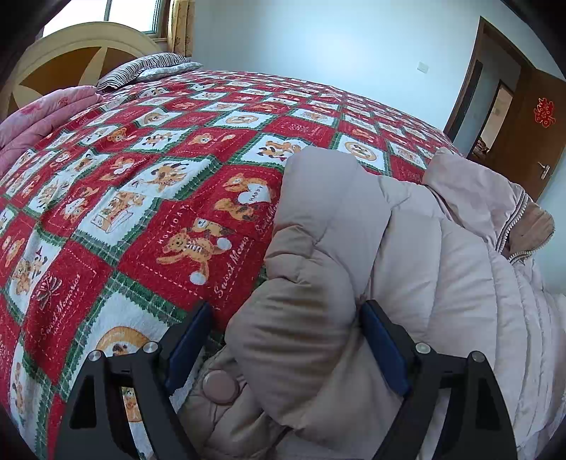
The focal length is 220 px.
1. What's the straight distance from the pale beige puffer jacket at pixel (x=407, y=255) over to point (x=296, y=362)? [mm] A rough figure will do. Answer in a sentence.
In the real scene, the pale beige puffer jacket at pixel (x=407, y=255) and point (x=296, y=362) are separated by 95 mm, point to point.
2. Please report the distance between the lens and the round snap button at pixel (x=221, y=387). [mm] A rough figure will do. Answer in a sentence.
The distance between the lens and the round snap button at pixel (x=221, y=387) is 76 mm.
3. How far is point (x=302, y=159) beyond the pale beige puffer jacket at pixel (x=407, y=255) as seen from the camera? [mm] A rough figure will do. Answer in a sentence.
Along the depth axis, point (x=302, y=159) lies beyond the pale beige puffer jacket at pixel (x=407, y=255) by 31 mm.
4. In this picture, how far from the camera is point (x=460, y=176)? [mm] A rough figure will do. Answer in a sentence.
Point (x=460, y=176) sits 184 mm from the camera.
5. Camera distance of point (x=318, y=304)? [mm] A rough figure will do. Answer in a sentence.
The camera sees point (x=318, y=304) at a depth of 89 mm.
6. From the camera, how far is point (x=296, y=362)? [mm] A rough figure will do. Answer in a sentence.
The distance from the camera to point (x=296, y=362) is 78 mm.
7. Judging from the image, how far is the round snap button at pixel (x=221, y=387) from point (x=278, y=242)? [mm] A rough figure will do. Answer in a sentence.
The direct distance between the round snap button at pixel (x=221, y=387) and point (x=278, y=242) works out to 75 mm.
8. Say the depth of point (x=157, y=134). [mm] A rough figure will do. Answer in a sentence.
The distance between the lens and point (x=157, y=134) is 254 mm.
